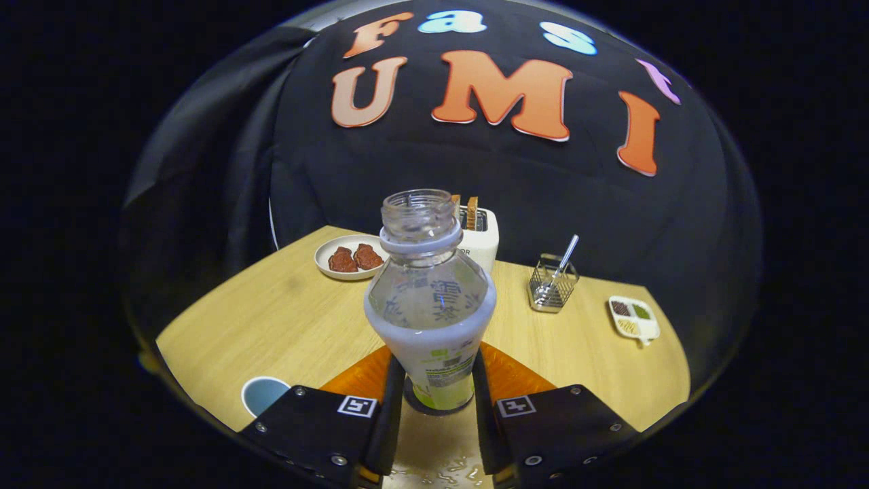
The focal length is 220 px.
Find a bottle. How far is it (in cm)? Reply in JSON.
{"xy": [430, 294], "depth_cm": 7.9}
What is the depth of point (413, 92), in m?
0.454
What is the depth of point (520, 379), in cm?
8.9
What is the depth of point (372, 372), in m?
0.099
